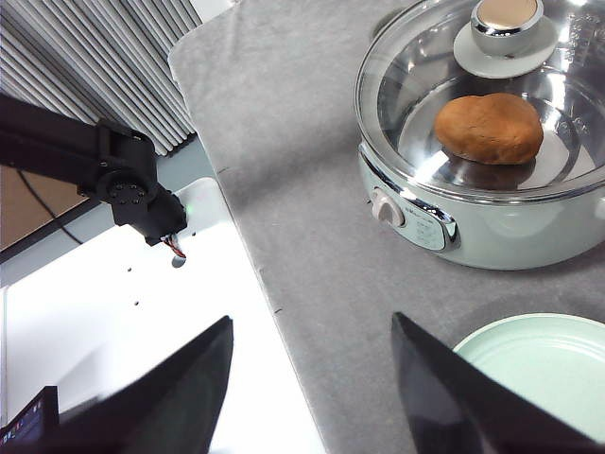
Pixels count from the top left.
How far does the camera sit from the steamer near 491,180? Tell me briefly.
Estimated at 15.7 inches.
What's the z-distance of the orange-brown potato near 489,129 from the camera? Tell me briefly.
I'd estimate 14.4 inches.
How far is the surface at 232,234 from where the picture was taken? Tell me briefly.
The surface at 232,234 sits about 20.5 inches away.
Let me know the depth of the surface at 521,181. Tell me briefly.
I'd say 15.5 inches.
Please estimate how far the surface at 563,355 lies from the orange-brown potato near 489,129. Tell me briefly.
I'd say 7.7 inches.
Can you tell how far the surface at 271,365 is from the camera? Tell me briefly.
About 16.9 inches.
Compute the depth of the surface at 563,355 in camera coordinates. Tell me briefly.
The surface at 563,355 sits about 13.7 inches away.
